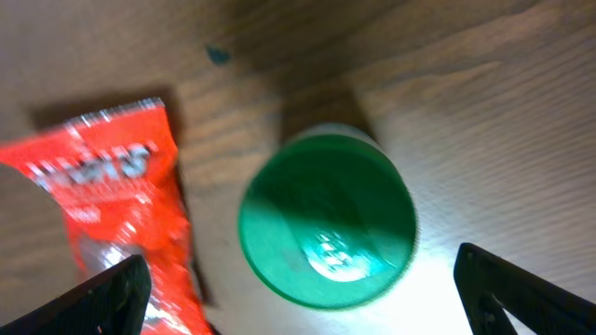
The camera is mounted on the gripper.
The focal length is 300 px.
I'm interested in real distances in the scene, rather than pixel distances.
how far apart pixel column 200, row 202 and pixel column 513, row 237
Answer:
I get 199 mm.
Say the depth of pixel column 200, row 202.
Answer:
I'd say 208 mm.
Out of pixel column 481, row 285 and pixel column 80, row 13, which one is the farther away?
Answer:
Pixel column 80, row 13.
